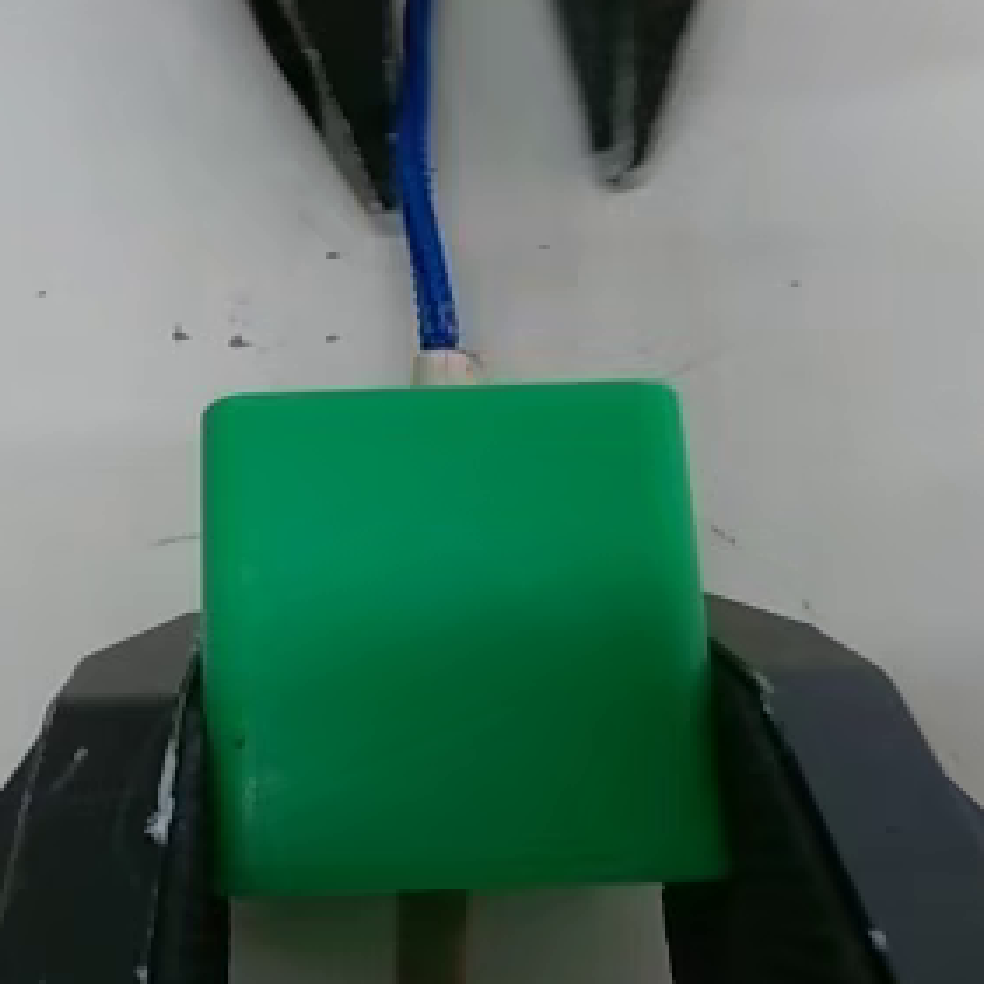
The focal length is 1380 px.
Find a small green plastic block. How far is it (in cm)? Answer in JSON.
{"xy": [456, 639], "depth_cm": 7.8}
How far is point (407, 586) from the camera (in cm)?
7.9
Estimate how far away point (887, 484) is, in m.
0.11
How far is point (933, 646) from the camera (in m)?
0.11
